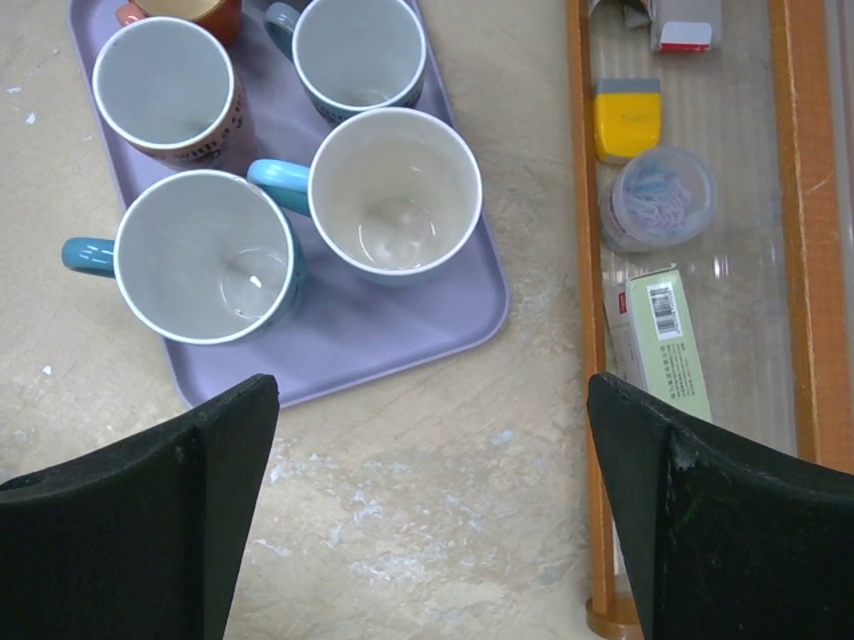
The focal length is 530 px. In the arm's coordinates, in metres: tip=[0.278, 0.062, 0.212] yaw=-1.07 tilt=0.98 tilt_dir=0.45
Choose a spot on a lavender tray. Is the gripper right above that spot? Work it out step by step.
Lavender tray: at (356, 332)
Going straight down, the gripper lands at: (412, 376)
Offset right in the image ≈ -0.037 m
Offset up in the image ≈ 0.029 m
Image right, in the arm's axes = (cos(yaw), sin(yaw)) = (cos(-1.07), sin(-1.07)) = (0.480, -0.877)
Image up, in the arm's axes = (-sin(yaw), cos(yaw)) = (0.877, 0.480)
Move = offset right * image right + offset up * image up = -0.037 * (0.480, -0.877) + 0.029 * (0.877, 0.480) = (0.008, 0.046) m
Target = tip + move = (0.278, 0.062) + (0.008, 0.046) = (0.286, 0.108) m
Distance to move = sqrt(0.008^2 + 0.046^2) = 0.047 m
Lined up (within 0.02 m)? 0.047 >= 0.02, so no
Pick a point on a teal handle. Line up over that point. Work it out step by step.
Teal handle: at (84, 254)
Going straight down, the gripper lands at: (412, 376)
Offset right in the image ≈ -0.160 m
Offset up in the image ≈ 0.060 m
Image right, in the arm's axes = (cos(yaw), sin(yaw)) = (cos(-1.07), sin(-1.07)) = (0.480, -0.877)
Image up, in the arm's axes = (-sin(yaw), cos(yaw)) = (0.877, 0.480)
Move = offset right * image right + offset up * image up = -0.160 * (0.480, -0.877) + 0.060 * (0.877, 0.480) = (-0.024, 0.169) m
Target = tip + move = (0.278, 0.062) + (-0.024, 0.169) = (0.254, 0.231) m
Distance to move = sqrt((-0.024)^2 + 0.169^2) = 0.171 m
Already lined up (within 0.02 m)? 0.171 >= 0.02, so no
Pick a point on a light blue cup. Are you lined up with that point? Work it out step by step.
Light blue cup: at (390, 190)
Going straight down, the gripper lands at: (412, 376)
Offset right in the image ≈ -0.014 m
Offset up in the image ≈ 0.117 m
Image right, in the arm's axes = (cos(yaw), sin(yaw)) = (cos(-1.07), sin(-1.07)) = (0.480, -0.877)
Image up, in the arm's axes = (-sin(yaw), cos(yaw)) = (0.877, 0.480)
Move = offset right * image right + offset up * image up = -0.014 * (0.480, -0.877) + 0.117 * (0.877, 0.480) = (0.096, 0.068) m
Target = tip + move = (0.278, 0.062) + (0.096, 0.068) = (0.374, 0.130) m
Distance to move = sqrt(0.096^2 + 0.068^2) = 0.118 m
Lined up (within 0.02 m)? 0.118 >= 0.02, so no
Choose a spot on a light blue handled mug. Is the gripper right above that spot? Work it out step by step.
Light blue handled mug: at (356, 52)
Going straight down, the gripper lands at: (412, 376)
Offset right in the image ≈ -0.033 m
Offset up in the image ≈ 0.191 m
Image right, in the arm's axes = (cos(yaw), sin(yaw)) = (cos(-1.07), sin(-1.07)) = (0.480, -0.877)
Image up, in the arm's axes = (-sin(yaw), cos(yaw)) = (0.877, 0.480)
Move = offset right * image right + offset up * image up = -0.033 * (0.480, -0.877) + 0.191 * (0.877, 0.480) = (0.152, 0.121) m
Target = tip + move = (0.278, 0.062) + (0.152, 0.121) = (0.430, 0.183) m
Distance to move = sqrt(0.152^2 + 0.121^2) = 0.194 m
Lined up (within 0.02 m)? 0.194 >= 0.02, so no
